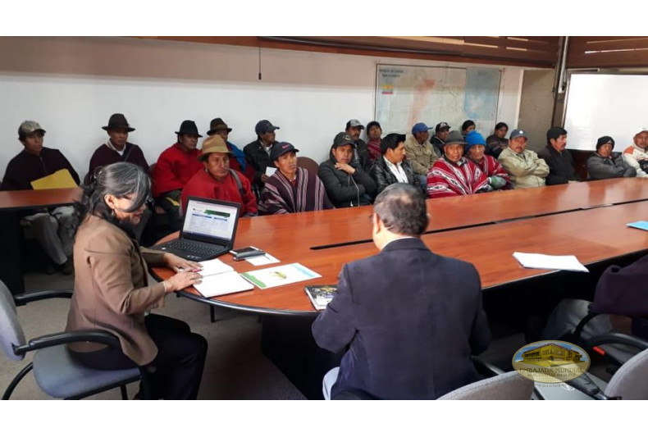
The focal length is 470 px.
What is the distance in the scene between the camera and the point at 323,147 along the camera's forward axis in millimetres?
6039

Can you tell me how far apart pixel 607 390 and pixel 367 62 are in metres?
5.36

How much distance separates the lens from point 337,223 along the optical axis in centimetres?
292

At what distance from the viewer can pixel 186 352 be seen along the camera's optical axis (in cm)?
192

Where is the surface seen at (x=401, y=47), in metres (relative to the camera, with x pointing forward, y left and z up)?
(6.01, -0.99, 2.19)

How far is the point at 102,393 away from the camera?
233cm

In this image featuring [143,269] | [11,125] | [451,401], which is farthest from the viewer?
[11,125]

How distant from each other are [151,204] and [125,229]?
2.77 metres

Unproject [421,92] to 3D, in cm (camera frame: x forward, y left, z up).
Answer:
(670, -138, 180)

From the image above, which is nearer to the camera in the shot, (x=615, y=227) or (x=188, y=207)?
(x=188, y=207)

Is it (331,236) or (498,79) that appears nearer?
(331,236)

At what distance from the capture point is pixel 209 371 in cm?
255

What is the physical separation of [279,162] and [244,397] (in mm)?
1662

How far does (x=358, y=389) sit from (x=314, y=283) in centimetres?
56

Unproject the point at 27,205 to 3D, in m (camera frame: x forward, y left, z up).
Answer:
(3.27, 2.06, 0.09)

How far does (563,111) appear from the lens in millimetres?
7492

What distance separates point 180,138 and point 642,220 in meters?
3.97

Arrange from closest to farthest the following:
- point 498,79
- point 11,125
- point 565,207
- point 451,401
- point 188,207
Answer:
point 451,401 < point 188,207 < point 565,207 < point 11,125 < point 498,79

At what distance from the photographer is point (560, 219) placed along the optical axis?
124 inches

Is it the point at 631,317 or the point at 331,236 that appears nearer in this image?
the point at 631,317

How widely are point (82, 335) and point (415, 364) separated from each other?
1.12 metres

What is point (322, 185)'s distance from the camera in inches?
142

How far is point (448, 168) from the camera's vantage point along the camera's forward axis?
4074 millimetres
